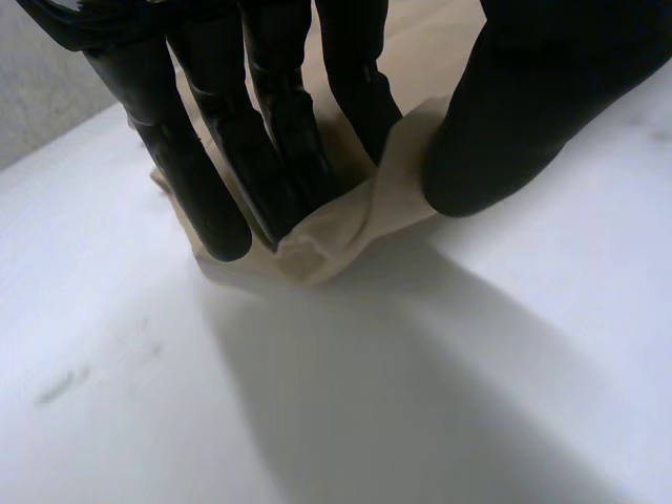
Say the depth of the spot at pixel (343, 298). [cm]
approximately 16.7 cm
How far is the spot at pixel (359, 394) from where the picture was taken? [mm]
approximately 135 mm
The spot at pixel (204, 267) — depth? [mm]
approximately 213 mm
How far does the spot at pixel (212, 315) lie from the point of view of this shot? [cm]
approximately 18.5 cm
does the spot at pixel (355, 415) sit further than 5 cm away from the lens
yes
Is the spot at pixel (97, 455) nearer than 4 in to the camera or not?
no
